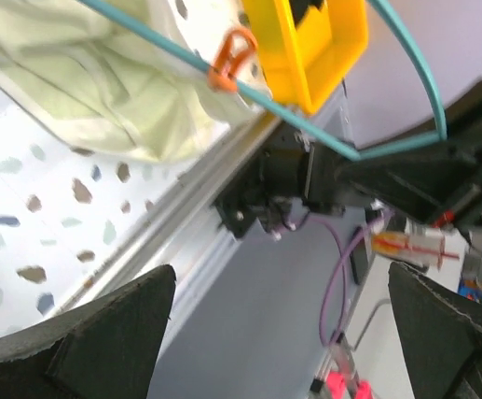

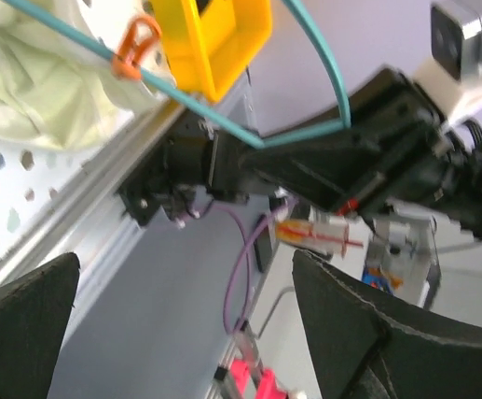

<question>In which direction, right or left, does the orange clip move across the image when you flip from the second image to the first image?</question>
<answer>Right.</answer>
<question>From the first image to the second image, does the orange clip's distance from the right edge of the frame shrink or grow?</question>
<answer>Grow.</answer>
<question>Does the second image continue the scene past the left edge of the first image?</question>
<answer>No.</answer>
